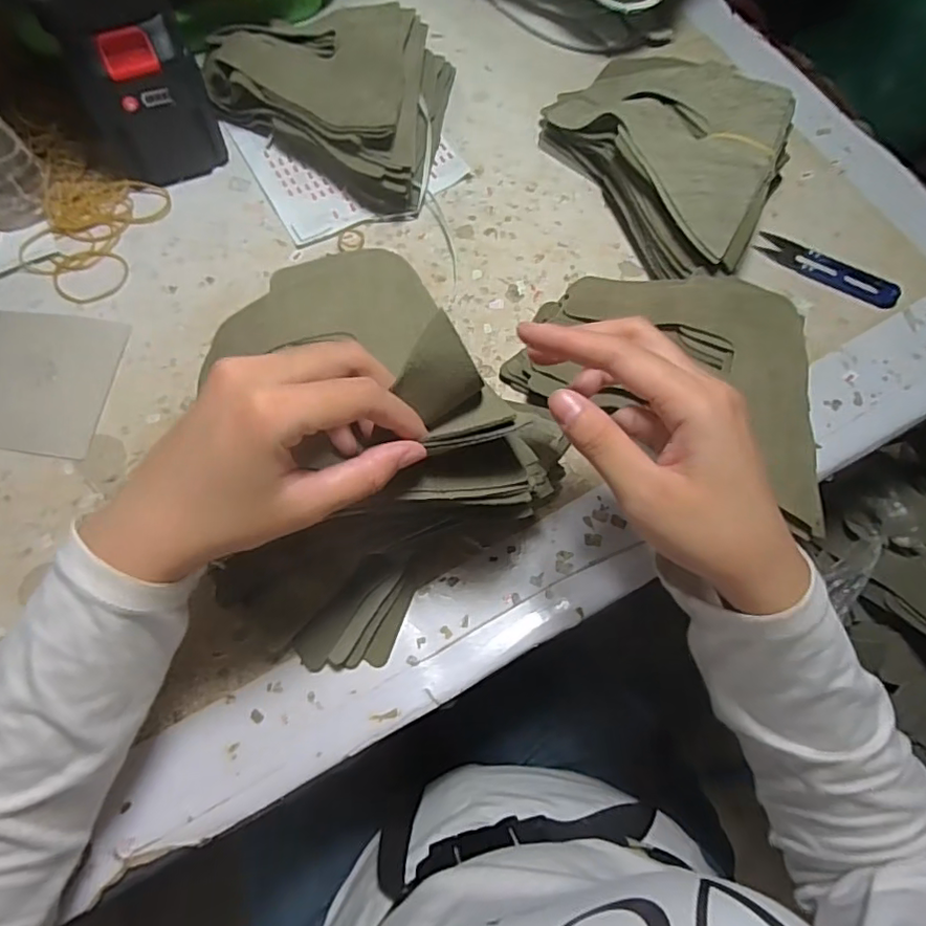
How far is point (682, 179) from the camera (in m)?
0.40
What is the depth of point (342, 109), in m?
0.41
